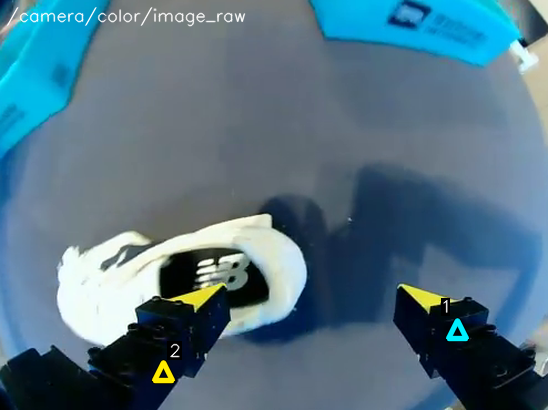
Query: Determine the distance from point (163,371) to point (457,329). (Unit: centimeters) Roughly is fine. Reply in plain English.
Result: ~10 centimeters
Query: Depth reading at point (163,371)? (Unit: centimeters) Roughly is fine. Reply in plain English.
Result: Estimated at 5 centimeters.
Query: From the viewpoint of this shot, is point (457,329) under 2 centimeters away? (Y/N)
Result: N
